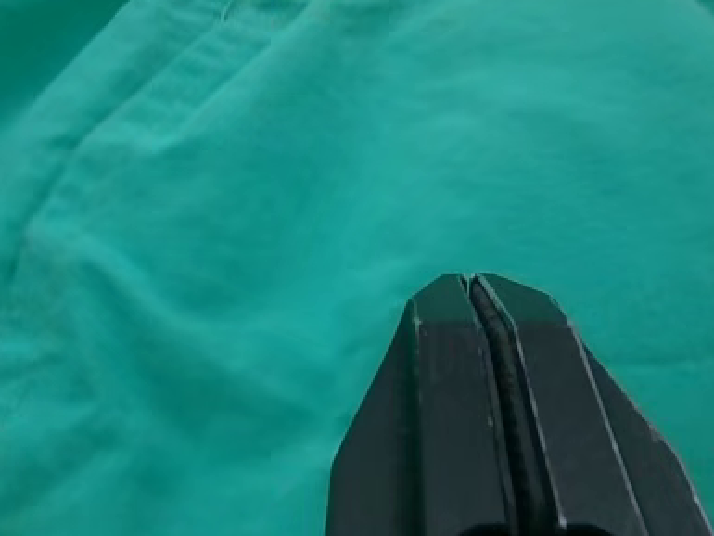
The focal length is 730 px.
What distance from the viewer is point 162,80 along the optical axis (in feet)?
0.450

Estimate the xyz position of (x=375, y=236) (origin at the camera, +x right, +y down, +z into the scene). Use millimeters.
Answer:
(3, -5, 113)

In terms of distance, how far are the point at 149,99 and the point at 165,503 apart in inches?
2.93

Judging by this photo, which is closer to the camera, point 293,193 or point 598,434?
point 598,434

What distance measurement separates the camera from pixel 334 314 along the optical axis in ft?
0.341

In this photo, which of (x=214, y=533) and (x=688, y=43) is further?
(x=688, y=43)

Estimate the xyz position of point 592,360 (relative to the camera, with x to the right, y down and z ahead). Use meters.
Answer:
(0.023, 0.009, 0.071)

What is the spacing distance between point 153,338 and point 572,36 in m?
0.095

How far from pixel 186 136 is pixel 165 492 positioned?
5.7 centimetres

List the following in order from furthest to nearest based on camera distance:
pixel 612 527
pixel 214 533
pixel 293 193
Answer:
pixel 293 193
pixel 214 533
pixel 612 527

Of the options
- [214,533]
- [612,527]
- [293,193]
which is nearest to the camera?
[612,527]

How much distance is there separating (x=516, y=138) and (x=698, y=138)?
29 mm

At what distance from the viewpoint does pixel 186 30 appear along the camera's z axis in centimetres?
14.9

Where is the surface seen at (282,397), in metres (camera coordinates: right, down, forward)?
(-0.009, 0.016, 0.094)

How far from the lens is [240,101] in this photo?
0.126 meters

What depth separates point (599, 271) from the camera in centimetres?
10.2

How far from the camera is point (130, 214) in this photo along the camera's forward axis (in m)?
0.108

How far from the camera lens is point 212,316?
10.2 cm

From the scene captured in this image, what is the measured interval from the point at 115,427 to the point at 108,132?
0.053 m

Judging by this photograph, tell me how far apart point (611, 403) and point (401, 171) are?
6.3 centimetres

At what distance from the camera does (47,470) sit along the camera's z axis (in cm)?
8.8

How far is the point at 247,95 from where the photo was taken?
127mm
